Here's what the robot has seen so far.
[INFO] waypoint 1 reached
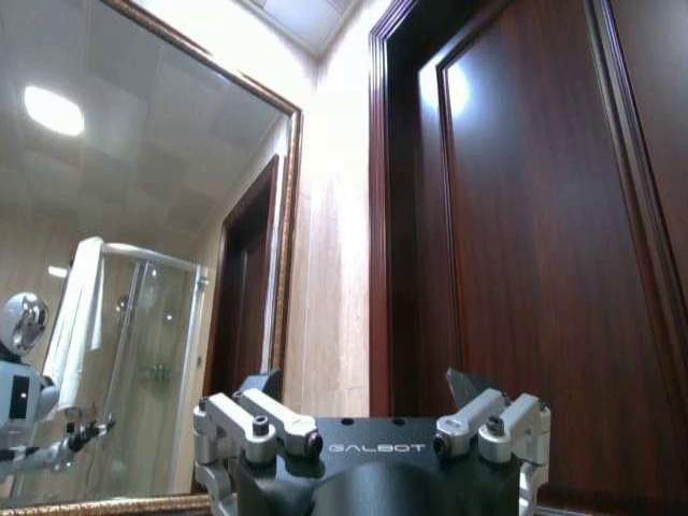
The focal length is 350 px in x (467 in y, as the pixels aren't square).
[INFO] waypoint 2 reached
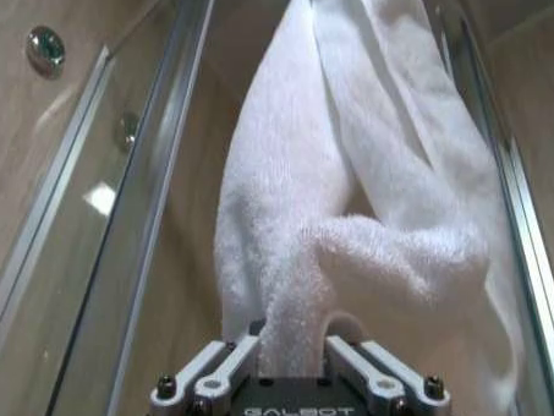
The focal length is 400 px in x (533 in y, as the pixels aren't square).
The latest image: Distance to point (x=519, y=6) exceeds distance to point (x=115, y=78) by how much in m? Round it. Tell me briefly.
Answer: 0.21 m farther.
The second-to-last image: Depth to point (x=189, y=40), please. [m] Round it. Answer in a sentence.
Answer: That's 1.24 m.
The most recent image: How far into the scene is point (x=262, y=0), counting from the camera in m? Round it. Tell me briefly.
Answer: Around 1.35 m.
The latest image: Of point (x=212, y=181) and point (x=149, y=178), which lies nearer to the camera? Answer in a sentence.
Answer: Point (x=149, y=178) is nearer.
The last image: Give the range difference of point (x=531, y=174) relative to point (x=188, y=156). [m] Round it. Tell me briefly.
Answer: -0.19 m.
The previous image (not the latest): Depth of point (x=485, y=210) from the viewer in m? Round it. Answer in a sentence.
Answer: Point (x=485, y=210) sits about 0.88 m away.
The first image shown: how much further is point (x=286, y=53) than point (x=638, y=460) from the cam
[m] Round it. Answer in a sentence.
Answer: The gap is 0.97 m.
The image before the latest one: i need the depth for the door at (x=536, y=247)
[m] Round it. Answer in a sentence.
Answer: It's about 0.76 m away.
